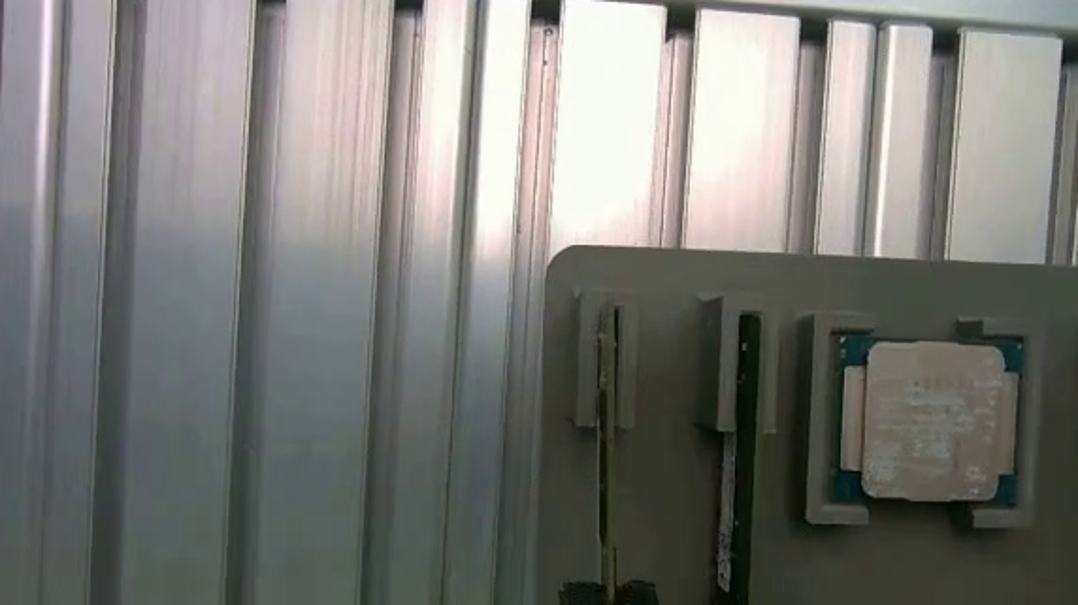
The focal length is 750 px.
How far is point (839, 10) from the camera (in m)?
0.218
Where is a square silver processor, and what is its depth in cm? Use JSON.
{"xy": [939, 413], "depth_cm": 20.1}
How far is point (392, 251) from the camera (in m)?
0.219
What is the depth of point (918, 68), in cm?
22.1
